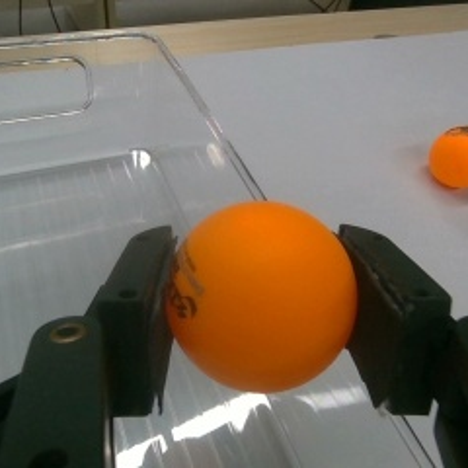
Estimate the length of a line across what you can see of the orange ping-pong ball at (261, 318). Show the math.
True size ≈ 3.4 cm
Edges: (261, 201), (261, 390)
Size in pixels = 390 - 201 = 189 px
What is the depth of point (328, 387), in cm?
18.9
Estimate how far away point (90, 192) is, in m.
0.248
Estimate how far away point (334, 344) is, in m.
0.072
